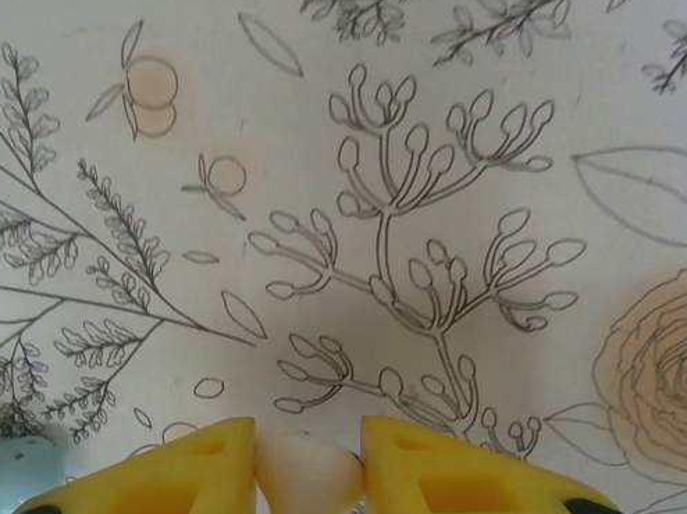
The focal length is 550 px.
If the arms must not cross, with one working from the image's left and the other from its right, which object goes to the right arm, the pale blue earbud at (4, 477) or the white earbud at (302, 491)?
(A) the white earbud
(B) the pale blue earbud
(A) the white earbud
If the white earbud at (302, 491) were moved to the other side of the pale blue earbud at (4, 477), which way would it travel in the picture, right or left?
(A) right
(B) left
(B) left
